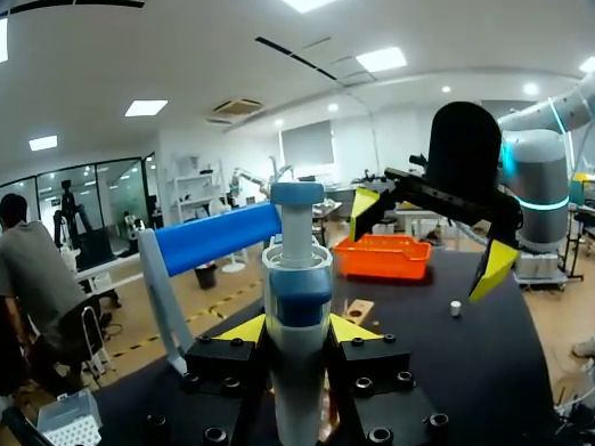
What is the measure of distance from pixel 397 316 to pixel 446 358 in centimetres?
16.8

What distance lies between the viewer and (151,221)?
5.11m

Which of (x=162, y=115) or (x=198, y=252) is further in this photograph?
(x=162, y=115)

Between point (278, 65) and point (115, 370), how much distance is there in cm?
362.3

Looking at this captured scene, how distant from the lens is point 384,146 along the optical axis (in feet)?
16.34

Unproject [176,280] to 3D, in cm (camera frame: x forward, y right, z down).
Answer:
(291.6, -163.6, 76.6)

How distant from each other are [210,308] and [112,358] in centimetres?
109.1

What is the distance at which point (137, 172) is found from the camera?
480.3 cm

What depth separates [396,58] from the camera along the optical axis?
2446 mm

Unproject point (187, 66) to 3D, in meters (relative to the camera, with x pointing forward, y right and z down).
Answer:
(2.187, -1.280, -1.835)

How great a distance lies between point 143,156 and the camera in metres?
4.79

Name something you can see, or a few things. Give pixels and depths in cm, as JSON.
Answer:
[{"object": "pipette", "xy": [296, 284], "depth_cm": 8.3}]

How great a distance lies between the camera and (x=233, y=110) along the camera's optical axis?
13.307ft

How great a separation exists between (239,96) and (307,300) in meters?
4.14

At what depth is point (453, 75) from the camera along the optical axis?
8.586 ft

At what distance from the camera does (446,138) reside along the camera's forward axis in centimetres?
17.4

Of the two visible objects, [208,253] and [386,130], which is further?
[386,130]

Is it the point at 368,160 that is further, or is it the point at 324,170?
the point at 324,170
